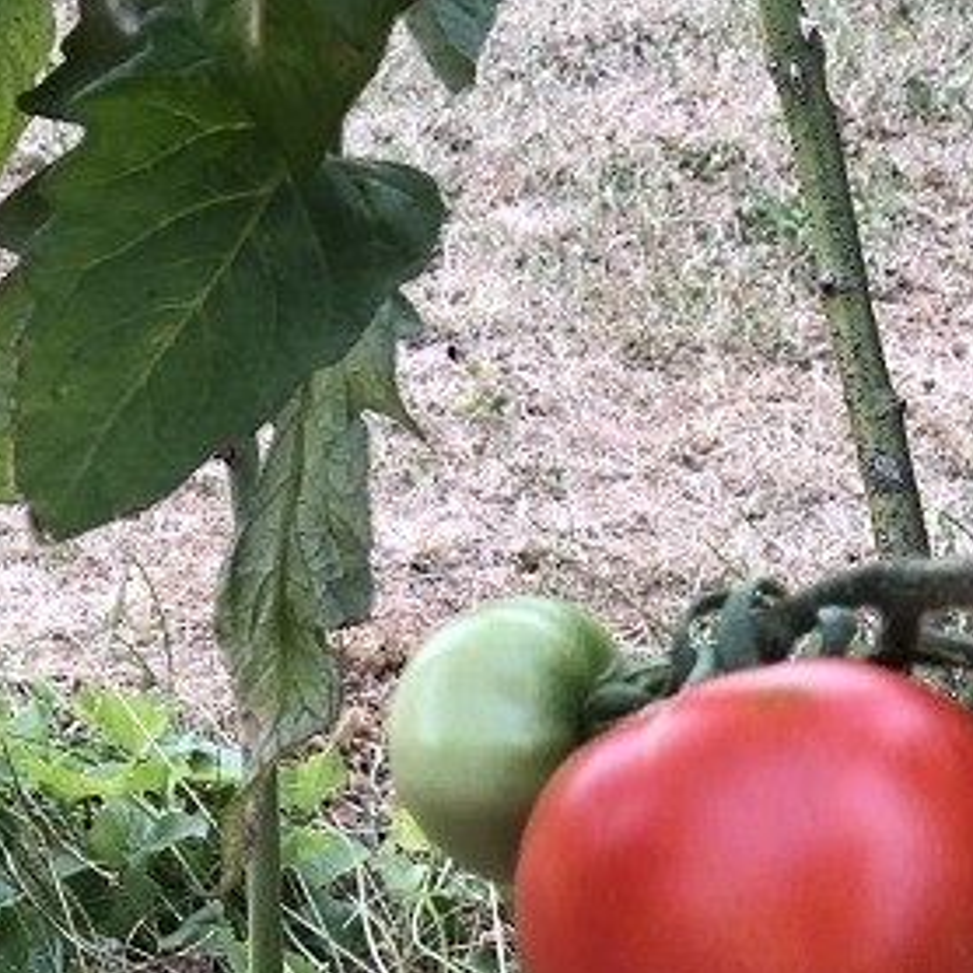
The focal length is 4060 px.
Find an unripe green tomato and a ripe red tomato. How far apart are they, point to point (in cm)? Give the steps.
Unripe green tomato: pixel (491, 722), depth ≈ 56.9 cm
Ripe red tomato: pixel (796, 922), depth ≈ 53.8 cm
Difference in the image plane ≈ 5.1 cm
Depth difference = 56.9 − 53.8 = 3.1 cm
Total distance = √(difference in the image plane² + depth difference²) = √(5.1² + 3.1²) = 6.0 cm
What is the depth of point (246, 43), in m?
0.51
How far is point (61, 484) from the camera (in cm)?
50.5
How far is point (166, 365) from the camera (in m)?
0.51
